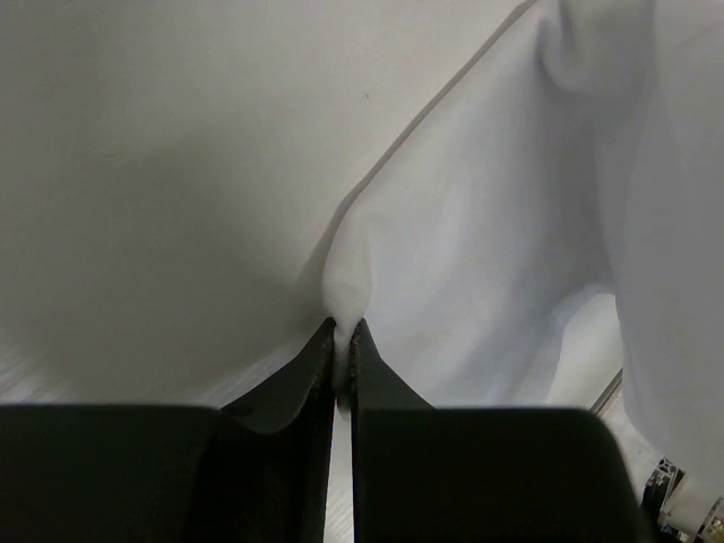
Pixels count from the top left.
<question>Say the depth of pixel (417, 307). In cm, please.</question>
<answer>Pixel (417, 307) is at a depth of 17.3 cm.</answer>
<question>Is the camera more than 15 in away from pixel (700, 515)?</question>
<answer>Yes.</answer>
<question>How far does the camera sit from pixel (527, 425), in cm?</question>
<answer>Along the camera's viewing axis, pixel (527, 425) is 3.3 cm out.</answer>
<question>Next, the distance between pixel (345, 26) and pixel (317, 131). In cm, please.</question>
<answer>Taking depth into account, pixel (345, 26) and pixel (317, 131) are 2.8 cm apart.</answer>
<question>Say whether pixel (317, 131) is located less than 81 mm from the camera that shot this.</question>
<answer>No.</answer>
